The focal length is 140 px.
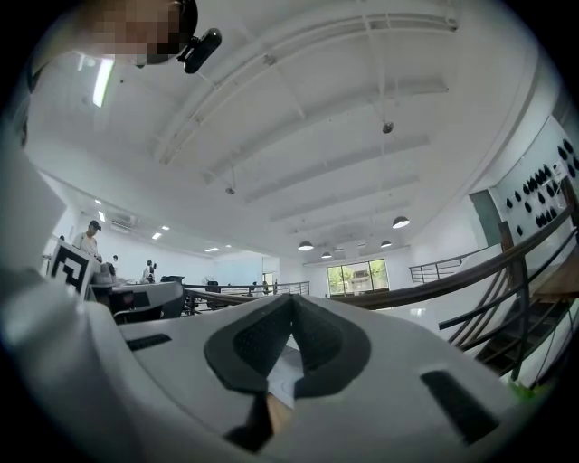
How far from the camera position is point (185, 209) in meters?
3.233

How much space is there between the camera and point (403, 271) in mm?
5691

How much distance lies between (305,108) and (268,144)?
959 mm

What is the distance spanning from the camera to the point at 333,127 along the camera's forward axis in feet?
7.418

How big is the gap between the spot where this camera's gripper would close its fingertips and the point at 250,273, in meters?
6.697

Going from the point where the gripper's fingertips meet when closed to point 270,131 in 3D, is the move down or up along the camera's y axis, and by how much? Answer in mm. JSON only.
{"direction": "up", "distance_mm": 1875}

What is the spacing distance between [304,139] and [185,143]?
2.341 metres

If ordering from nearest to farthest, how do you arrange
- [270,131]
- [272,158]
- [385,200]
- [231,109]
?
[231,109] < [270,131] < [272,158] < [385,200]

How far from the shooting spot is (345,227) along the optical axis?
592.3 cm

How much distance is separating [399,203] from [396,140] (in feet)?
9.545

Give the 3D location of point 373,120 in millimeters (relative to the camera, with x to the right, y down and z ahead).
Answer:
(1612, -2070, 2005)

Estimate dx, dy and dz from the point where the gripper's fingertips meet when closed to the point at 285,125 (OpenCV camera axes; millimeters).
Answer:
(-81, -1933, 2066)

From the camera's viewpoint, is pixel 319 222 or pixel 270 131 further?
pixel 319 222

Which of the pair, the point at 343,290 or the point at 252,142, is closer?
the point at 252,142

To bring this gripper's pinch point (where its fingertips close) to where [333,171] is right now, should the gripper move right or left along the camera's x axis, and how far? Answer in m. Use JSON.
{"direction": "right", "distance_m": 1.147}

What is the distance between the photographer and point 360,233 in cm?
640.4

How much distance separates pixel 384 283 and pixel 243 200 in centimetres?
761.1

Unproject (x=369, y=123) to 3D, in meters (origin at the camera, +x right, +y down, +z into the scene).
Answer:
(1.560, -2.041, 2.073)

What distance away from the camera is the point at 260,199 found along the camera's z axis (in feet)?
14.210

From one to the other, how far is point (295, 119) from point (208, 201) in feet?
10.730

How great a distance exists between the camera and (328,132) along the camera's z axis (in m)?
2.366

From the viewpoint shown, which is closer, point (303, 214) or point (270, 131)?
point (270, 131)

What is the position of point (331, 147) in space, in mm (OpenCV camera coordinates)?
(924, -1773, 2731)

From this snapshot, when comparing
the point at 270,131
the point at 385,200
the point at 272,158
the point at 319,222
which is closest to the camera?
the point at 270,131

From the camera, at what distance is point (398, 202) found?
14.416ft

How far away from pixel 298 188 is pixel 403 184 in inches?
138.97

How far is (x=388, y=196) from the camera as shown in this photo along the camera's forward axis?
4.123 m
